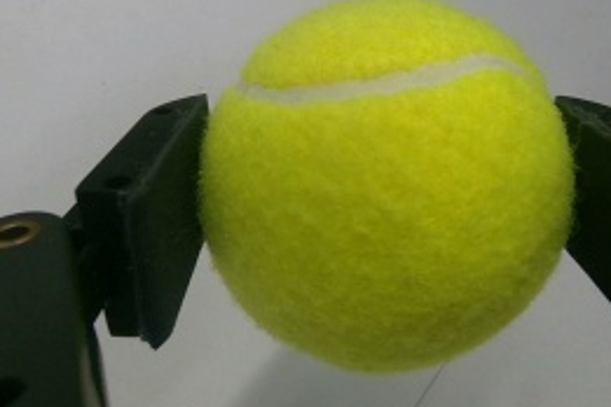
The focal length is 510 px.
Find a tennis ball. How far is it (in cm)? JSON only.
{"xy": [387, 181], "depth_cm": 7.5}
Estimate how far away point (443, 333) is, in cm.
8.2
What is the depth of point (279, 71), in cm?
8.5
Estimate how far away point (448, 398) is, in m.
0.178
